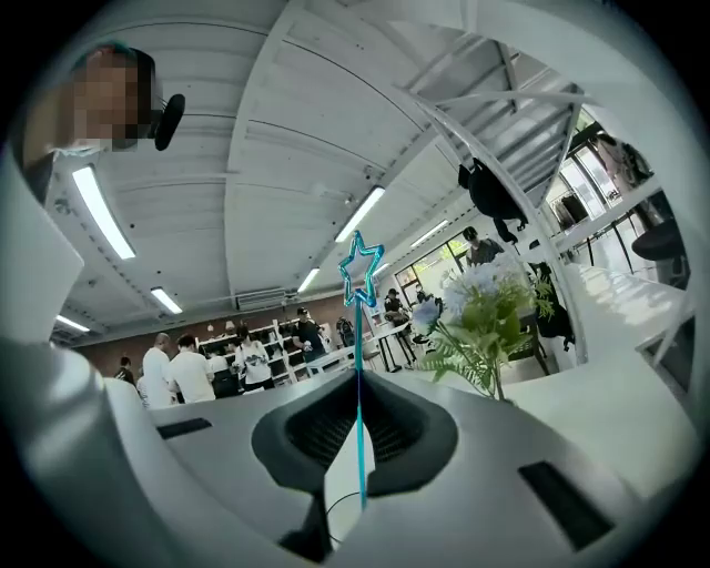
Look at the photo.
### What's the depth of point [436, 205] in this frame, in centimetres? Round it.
Around 389 cm

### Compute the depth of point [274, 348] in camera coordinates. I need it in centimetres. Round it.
Around 427 cm

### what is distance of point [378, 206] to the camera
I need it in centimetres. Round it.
Around 327 cm

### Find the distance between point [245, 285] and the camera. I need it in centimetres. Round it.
Around 396 cm

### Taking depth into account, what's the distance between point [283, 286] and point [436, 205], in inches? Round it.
Around 196 in

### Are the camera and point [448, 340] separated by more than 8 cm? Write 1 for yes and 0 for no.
1

